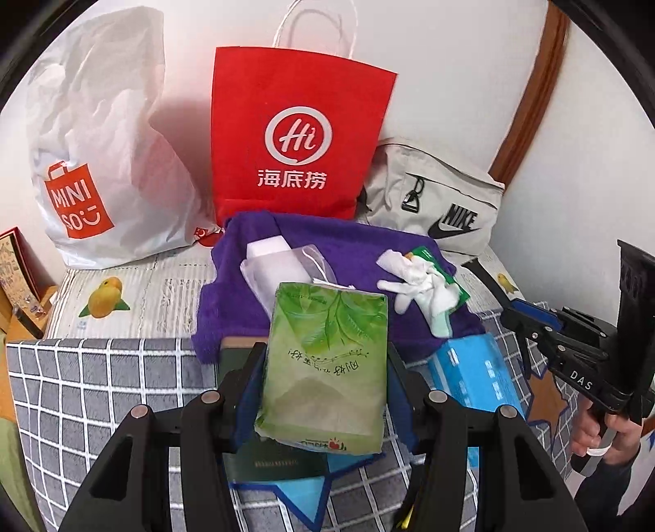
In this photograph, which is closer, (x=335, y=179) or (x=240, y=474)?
(x=240, y=474)

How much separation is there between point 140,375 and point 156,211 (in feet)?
0.613

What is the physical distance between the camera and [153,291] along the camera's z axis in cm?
26.9

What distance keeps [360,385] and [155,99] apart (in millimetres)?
317

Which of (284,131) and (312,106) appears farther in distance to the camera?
(284,131)

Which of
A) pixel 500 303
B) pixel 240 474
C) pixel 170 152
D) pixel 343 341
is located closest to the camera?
pixel 343 341

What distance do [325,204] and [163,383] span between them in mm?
327

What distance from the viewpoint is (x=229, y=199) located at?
338mm

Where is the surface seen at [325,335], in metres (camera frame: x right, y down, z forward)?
(0.001, 0.022, 0.106)

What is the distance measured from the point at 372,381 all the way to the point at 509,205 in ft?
2.502

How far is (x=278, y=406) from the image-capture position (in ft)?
0.294

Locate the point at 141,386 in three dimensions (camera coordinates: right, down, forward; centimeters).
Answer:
(-18.2, 10.2, 18.8)

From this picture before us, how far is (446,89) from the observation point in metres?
0.361

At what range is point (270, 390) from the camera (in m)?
0.093

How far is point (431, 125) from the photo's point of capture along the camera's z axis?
0.432 meters

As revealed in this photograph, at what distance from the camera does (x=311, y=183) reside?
0.341 meters

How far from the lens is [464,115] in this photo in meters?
0.419

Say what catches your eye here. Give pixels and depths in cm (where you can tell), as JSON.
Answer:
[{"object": "red paper bag", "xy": [295, 143], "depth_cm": 28.8}, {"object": "green tissue pack", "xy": [328, 360], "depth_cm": 10.0}, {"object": "purple towel", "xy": [352, 250], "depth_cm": 39.1}, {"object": "white Miniso bag", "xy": [90, 164]}, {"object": "beige Nike bag", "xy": [438, 205], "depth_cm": 39.3}]
